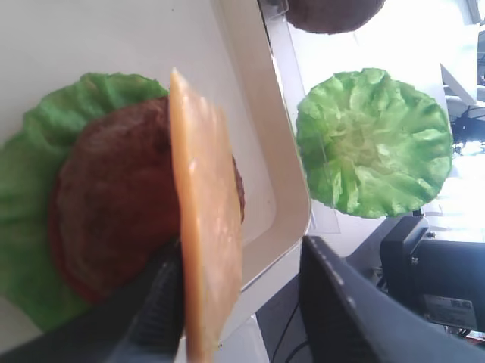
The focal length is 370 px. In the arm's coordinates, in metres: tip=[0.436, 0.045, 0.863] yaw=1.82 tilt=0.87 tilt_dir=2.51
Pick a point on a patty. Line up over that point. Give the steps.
Patty: at (114, 219)
Spot straight below the gripper: (120, 238)
Error right in the picture ≈ -0.024 m
Error up in the picture ≈ 0.010 m
Picture right, in the arm's axes = (cos(yaw), sin(yaw)) = (cos(1.82), sin(1.82)) = (-0.247, 0.969)
Picture up, in the arm's axes = (-sin(yaw), cos(yaw)) = (-0.969, -0.247)
Move = error right × picture right + error up × picture up = -0.024 × (-0.247, 0.969) + 0.010 × (-0.969, -0.247) = (-0.004, -0.026) m
Target = tip + move = (0.436, 0.045) + (-0.004, -0.026) = (0.432, 0.019) m
Distance to move = √((-0.004)² + (-0.026)²) = 0.026 m
Lined up before the move (within 0.02 m)? 0.026 ≥ 0.02, so no
